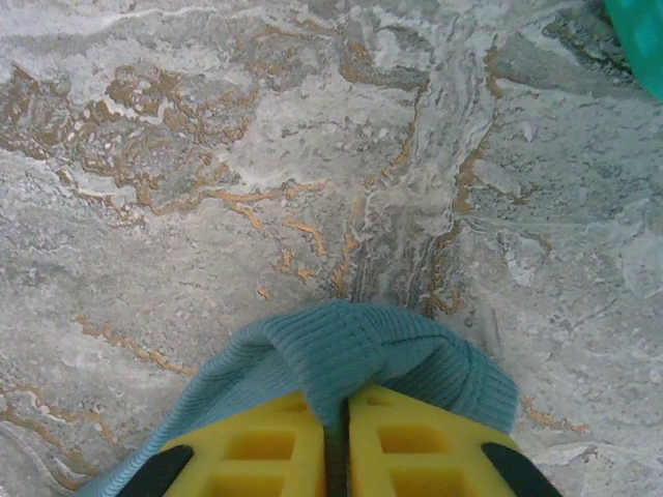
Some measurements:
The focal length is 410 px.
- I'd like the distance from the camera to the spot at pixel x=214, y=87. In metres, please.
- Approximately 0.121 m.
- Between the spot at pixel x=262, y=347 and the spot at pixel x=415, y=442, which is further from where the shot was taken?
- The spot at pixel x=262, y=347, by depth.
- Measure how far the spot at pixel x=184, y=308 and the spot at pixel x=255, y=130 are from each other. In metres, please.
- Around 0.058 m, point to point.
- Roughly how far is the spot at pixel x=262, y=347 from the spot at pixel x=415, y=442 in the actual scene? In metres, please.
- About 0.048 m, straight-line.
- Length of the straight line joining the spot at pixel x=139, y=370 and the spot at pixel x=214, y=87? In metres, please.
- approx 0.091 m
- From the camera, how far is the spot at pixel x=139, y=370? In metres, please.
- 0.127 m or so.
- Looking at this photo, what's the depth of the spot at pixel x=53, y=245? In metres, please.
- Depth: 0.132 m.
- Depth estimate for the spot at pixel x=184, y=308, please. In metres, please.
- Roughly 0.124 m from the viewpoint.
